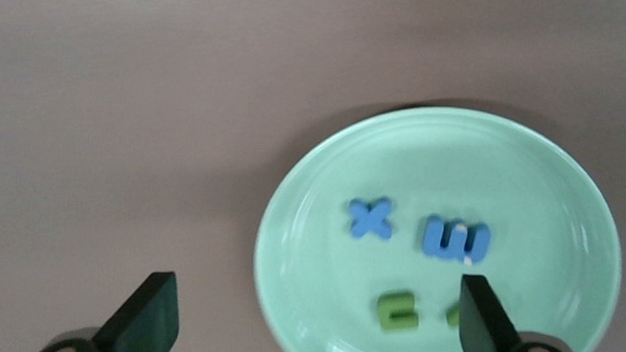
Prompt: the spot where the green p-like letter located at (398,315) is: what camera-relative move (left/right, up/down, forward/back) gets the green plate located at (472,166) there? Answer in cm.
Response: Left: 3.9 cm; down: 9.5 cm; forward: 2.7 cm

Prompt: Fingers open to 1 cm. Is the green p-like letter too wide for them?
Response: Yes

